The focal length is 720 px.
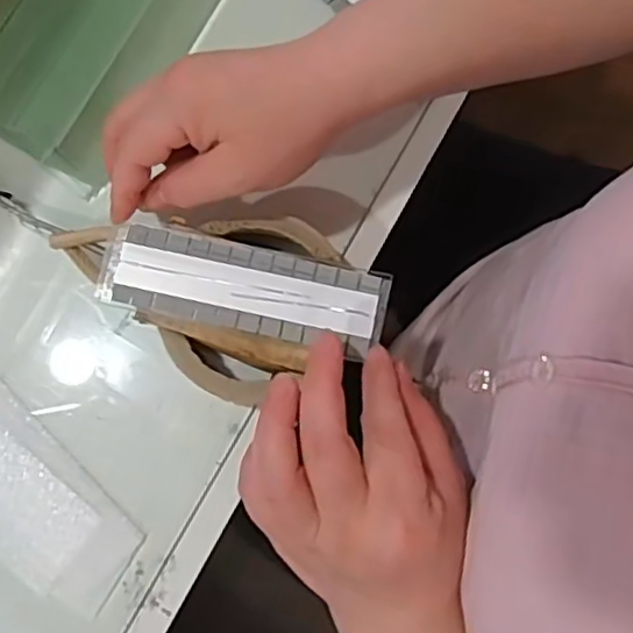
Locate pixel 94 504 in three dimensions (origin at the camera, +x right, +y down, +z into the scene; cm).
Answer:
(-11.5, 9.6, 36.7)

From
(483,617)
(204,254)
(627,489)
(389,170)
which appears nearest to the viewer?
(627,489)

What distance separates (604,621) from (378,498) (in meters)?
0.09

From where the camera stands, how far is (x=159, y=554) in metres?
0.37

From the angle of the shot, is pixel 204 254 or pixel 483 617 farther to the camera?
pixel 204 254

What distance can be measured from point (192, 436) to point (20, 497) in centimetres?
9.4

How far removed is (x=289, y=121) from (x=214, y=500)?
0.638 ft

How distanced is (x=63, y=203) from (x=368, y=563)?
24.8 cm

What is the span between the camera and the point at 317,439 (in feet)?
0.97

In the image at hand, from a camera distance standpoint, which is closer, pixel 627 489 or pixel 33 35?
pixel 627 489

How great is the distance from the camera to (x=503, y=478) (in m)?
0.31

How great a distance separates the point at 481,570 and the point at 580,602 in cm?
5.2

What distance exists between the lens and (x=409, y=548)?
30.3 cm

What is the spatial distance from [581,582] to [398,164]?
0.743 ft

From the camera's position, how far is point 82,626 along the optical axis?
36.1cm

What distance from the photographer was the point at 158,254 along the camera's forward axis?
0.35 meters

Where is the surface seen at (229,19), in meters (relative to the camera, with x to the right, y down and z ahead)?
(-0.053, -0.179, 0.418)

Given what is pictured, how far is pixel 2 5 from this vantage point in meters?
0.37

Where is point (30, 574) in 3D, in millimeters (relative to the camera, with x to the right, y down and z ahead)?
(-146, 130, 362)

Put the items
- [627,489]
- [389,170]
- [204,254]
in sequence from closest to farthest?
[627,489] → [204,254] → [389,170]

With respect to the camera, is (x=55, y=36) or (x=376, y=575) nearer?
(x=376, y=575)

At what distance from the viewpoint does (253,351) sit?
13.61 inches

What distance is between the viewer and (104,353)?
38.2cm
